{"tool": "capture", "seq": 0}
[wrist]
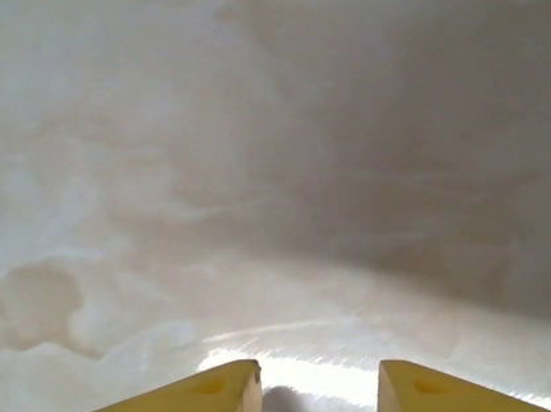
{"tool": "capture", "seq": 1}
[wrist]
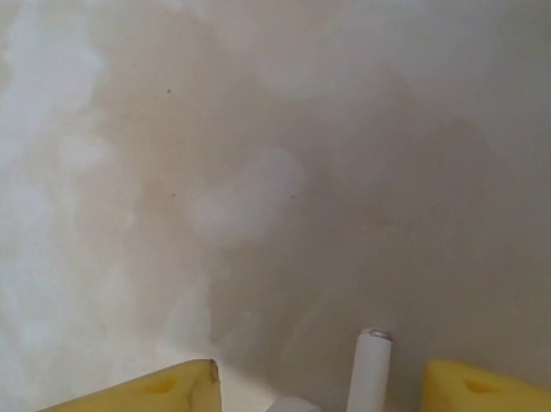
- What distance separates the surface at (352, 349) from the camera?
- 97 mm, roughly.
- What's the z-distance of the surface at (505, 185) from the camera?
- 85 mm, roughly.
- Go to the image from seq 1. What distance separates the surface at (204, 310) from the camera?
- 107 mm or so.
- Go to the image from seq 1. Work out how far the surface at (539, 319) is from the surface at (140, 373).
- It's about 80 mm.
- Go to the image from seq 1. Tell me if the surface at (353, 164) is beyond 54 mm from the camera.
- yes
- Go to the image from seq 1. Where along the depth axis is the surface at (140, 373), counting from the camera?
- It's 113 mm away.
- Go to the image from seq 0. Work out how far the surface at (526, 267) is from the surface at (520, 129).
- About 28 mm.
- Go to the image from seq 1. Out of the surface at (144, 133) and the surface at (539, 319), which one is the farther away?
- The surface at (144, 133) is further away.
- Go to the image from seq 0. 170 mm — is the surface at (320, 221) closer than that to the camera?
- yes
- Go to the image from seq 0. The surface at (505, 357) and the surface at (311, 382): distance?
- That's roughly 45 mm.
